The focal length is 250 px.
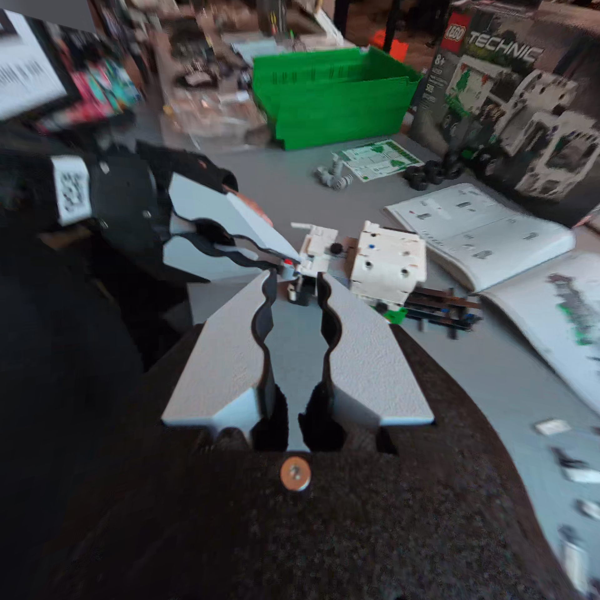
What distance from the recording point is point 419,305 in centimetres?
28.6

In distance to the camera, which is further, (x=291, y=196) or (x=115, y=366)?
(x=291, y=196)

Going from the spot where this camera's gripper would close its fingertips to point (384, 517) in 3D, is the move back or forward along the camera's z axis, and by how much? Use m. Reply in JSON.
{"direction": "back", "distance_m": 0.108}

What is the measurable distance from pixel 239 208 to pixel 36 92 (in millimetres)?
542

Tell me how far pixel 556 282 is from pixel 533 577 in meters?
0.380

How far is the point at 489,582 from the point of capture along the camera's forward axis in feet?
0.123

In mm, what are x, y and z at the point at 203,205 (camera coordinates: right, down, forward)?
(-64, -63, 168)

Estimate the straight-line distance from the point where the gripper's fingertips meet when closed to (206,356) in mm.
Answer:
84

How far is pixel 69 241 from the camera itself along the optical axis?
1.369 feet

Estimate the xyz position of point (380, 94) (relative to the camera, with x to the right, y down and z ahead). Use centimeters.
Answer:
(15.1, -38.8, 47.5)

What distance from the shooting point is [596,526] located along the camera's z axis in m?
0.187

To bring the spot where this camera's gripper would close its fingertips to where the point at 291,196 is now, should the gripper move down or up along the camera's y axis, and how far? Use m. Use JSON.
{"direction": "up", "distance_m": 0.161}

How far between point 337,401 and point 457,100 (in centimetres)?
58.7

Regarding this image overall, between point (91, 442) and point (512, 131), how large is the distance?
0.655m

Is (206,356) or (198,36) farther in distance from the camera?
(198,36)

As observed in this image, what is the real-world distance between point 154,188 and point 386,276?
0.637ft

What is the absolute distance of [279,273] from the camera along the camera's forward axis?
176mm

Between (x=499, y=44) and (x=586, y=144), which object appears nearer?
(x=586, y=144)

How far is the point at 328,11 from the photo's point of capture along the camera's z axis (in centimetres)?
343.5

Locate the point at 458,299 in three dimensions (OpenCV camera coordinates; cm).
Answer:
(18.1, -0.1, 28.7)

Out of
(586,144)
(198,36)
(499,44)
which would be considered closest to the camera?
(586,144)

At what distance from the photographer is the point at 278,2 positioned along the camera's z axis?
1026 millimetres

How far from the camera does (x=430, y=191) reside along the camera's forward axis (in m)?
0.438

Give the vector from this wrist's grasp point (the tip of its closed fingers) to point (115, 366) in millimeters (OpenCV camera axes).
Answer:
(-193, 85, 113)

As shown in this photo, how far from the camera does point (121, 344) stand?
280mm

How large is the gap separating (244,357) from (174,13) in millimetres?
1839

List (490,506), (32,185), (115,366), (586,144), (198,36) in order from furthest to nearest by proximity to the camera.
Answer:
(198,36) → (586,144) → (115,366) → (32,185) → (490,506)
